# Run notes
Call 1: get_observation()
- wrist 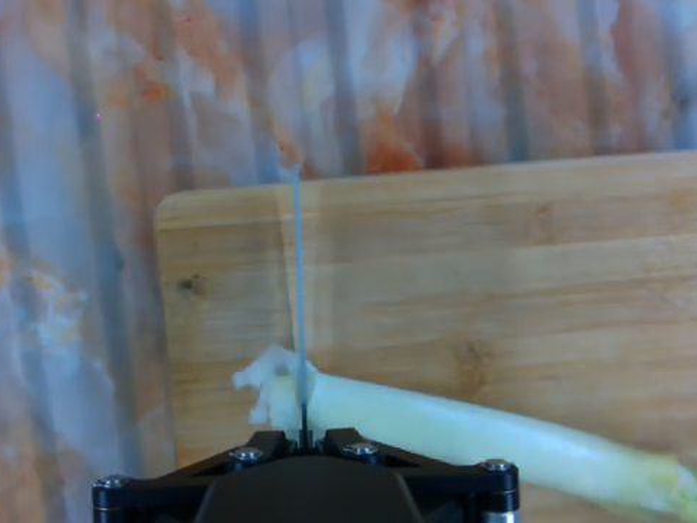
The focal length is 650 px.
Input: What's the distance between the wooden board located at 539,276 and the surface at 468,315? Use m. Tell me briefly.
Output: Around 0.037 m, point to point.
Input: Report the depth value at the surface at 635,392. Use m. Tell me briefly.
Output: Estimated at 0.310 m.
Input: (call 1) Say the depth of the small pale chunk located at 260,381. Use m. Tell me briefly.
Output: Roughly 0.294 m.
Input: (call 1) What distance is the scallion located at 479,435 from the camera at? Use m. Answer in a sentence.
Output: The scallion located at 479,435 sits about 0.289 m away.
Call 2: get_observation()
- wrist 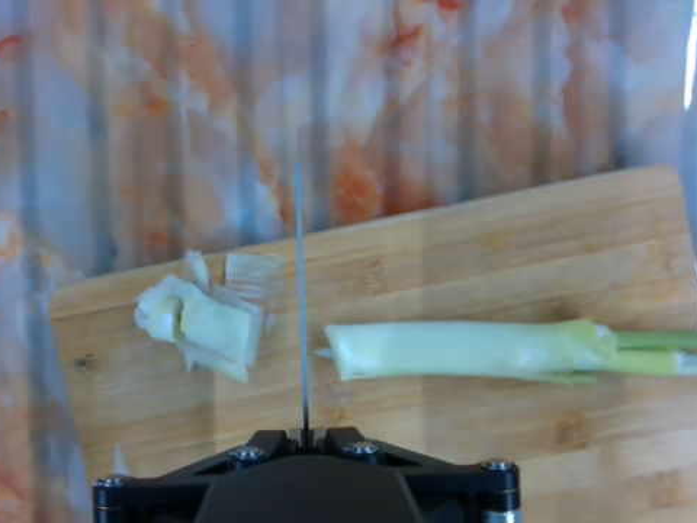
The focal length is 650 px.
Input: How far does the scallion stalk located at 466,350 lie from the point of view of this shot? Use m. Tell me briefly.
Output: Roughly 0.331 m from the viewpoint.
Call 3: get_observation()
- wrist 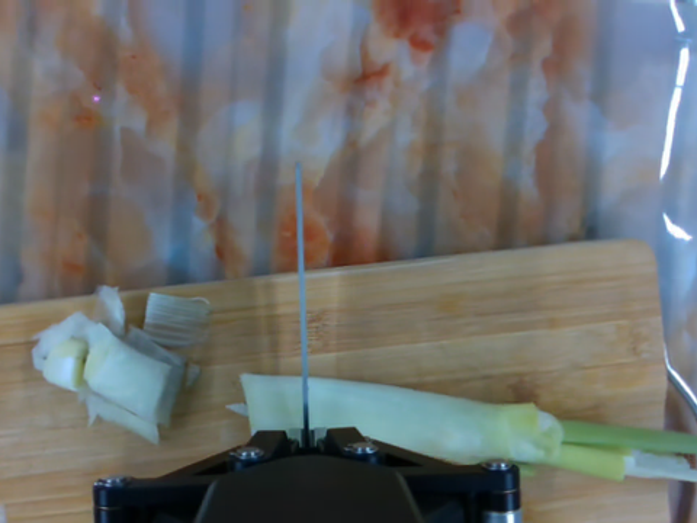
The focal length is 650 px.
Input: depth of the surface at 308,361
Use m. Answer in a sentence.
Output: The surface at 308,361 sits about 0.307 m away.
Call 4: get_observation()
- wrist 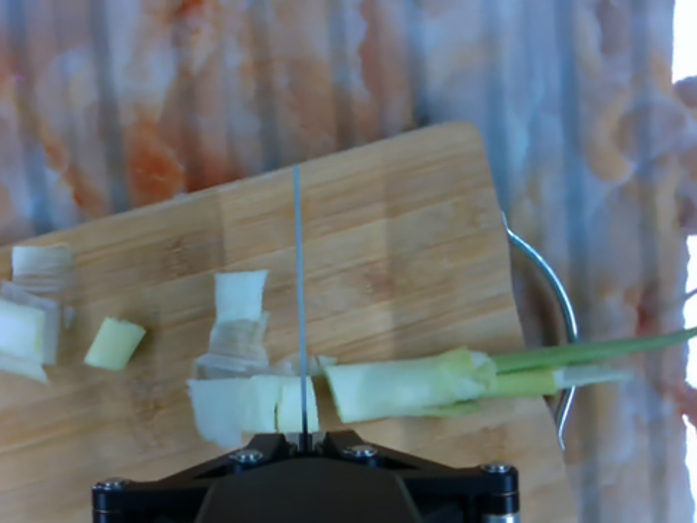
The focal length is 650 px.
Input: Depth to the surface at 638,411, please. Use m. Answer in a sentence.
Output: It's 0.377 m away.
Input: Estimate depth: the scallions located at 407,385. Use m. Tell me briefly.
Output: Somewhere near 0.326 m.
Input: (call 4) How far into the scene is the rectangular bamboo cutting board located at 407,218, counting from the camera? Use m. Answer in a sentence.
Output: I'd say 0.336 m.
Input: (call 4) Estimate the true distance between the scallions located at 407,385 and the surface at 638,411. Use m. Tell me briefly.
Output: Close to 0.144 m.
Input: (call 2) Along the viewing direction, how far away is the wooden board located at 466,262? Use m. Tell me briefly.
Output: Estimated at 0.345 m.
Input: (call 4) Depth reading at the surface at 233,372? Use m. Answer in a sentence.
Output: The depth is 0.325 m.
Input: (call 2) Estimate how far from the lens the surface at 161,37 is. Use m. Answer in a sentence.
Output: That's 0.349 m.
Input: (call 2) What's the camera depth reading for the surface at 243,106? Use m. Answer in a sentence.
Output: The camera is 0.353 m from the surface at 243,106.
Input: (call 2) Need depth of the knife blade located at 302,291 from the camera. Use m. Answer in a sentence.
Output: Its depth is about 0.334 m.
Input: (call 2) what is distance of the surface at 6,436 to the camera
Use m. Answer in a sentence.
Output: I'd estimate 0.359 m.
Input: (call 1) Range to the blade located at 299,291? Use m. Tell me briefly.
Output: 0.295 m.
